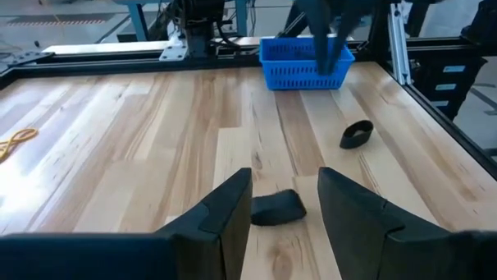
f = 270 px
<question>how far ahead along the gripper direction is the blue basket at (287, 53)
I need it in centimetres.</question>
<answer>44.5</answer>
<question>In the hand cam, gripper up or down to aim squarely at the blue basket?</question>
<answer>up</answer>
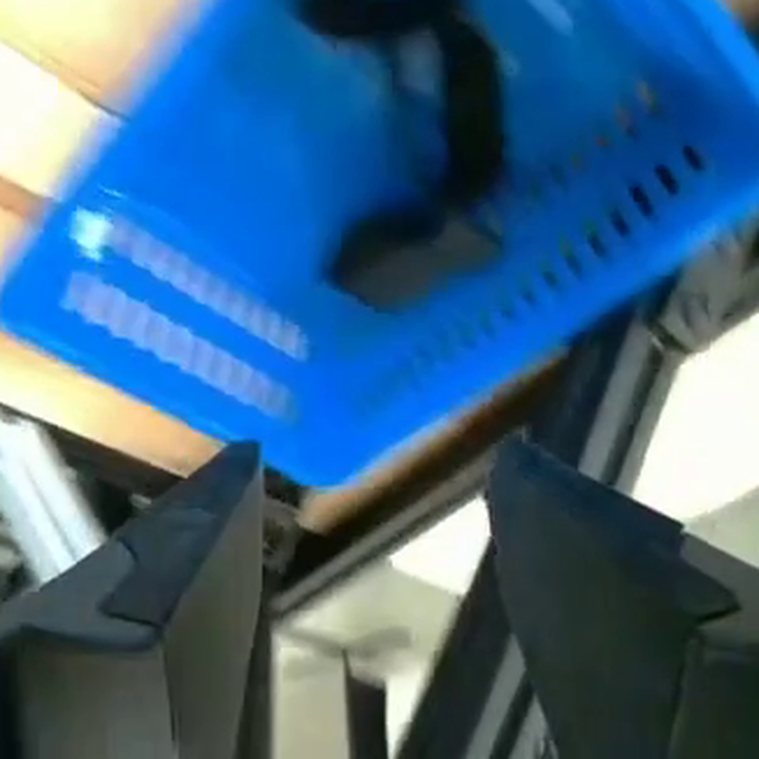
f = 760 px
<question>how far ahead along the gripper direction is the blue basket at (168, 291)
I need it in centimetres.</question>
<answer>11.3</answer>
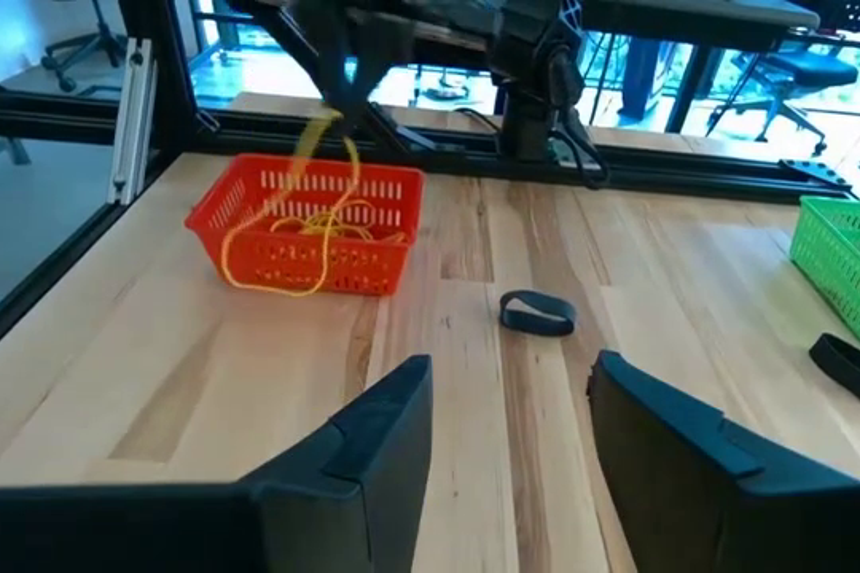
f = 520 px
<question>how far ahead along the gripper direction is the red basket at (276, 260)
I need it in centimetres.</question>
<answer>25.0</answer>
